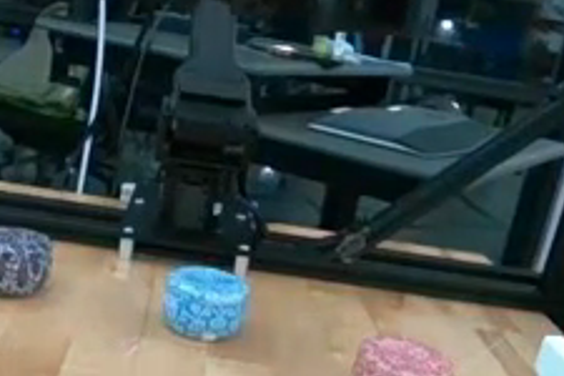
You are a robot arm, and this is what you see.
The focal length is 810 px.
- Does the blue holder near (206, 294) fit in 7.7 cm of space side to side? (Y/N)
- Y
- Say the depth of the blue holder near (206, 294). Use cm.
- 59.3 cm
